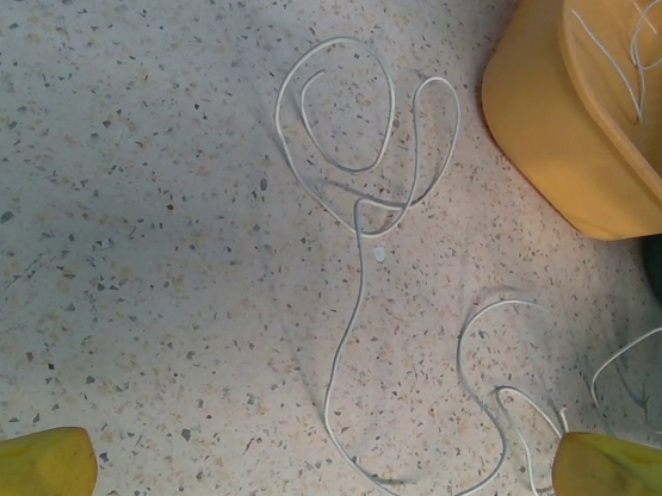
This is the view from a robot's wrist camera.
1. Relative to the gripper's current aim, how far over and up or down is the yellow bowl at x=579, y=132?
1: right 123 millimetres, up 37 millimetres
2: right 123 millimetres, down 37 millimetres
3: left 123 millimetres, up 37 millimetres
4: left 123 millimetres, down 37 millimetres
1
2. What advance is still needed to bring the fingertips level with the yellow bowl at x=579, y=132?
1: 1257 millimetres
2: 167 millimetres
3: 641 millimetres
4: 327 millimetres
2
